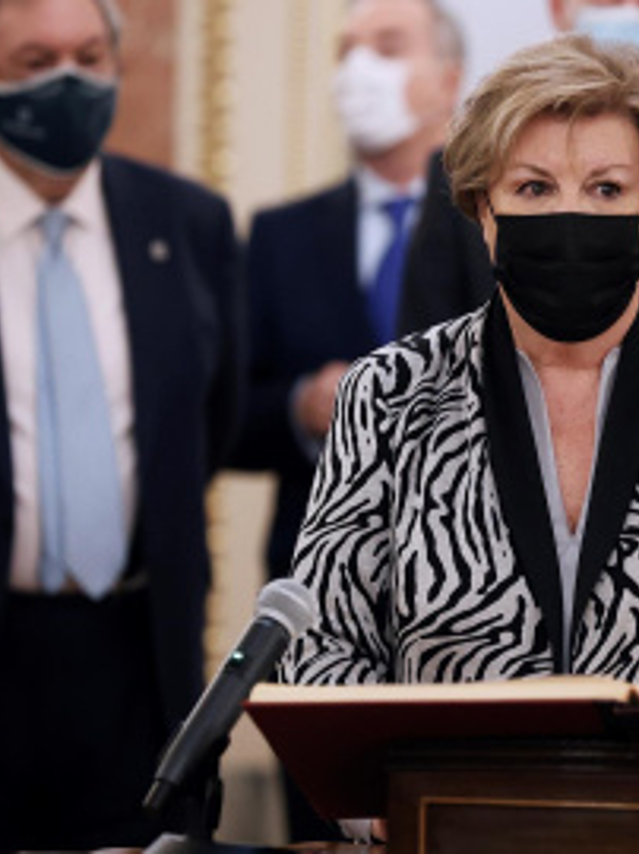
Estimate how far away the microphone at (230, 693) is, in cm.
469.6
